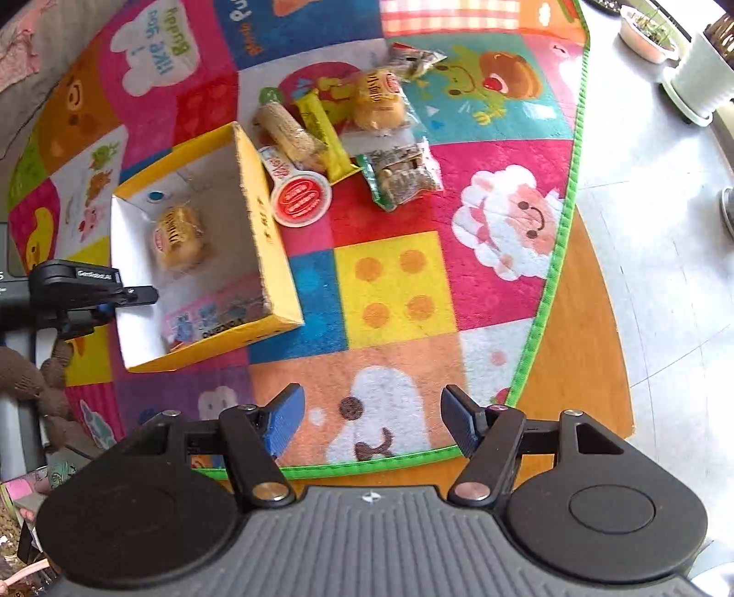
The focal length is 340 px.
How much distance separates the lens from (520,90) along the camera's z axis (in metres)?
0.326

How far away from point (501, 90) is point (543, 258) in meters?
0.211

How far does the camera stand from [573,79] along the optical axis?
32.4 cm

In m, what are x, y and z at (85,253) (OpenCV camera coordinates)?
(-0.405, -0.076, 0.353)

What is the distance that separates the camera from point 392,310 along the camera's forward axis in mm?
307

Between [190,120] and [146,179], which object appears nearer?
[146,179]

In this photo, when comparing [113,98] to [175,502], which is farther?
[113,98]

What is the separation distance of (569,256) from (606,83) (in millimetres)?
1204

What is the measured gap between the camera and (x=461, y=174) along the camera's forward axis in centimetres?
31.7

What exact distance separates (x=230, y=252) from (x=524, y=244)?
284 mm

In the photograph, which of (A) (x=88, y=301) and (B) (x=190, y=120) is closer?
(A) (x=88, y=301)

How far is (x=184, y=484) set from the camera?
5.3 centimetres

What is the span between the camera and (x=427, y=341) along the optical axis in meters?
0.301

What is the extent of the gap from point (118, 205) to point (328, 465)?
331 mm

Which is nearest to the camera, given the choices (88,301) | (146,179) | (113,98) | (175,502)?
(175,502)

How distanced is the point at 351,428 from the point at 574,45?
0.585m

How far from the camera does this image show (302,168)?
316 millimetres

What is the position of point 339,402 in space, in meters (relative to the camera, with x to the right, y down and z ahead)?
(-0.030, 0.083, 0.300)

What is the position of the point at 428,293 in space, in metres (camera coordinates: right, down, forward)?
(0.049, -0.013, 0.306)

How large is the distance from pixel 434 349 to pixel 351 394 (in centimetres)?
8.4

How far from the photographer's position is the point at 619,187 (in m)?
0.834

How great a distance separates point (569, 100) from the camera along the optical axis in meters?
0.320

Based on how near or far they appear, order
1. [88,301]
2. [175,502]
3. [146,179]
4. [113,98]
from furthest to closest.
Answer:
[113,98] → [146,179] → [88,301] → [175,502]
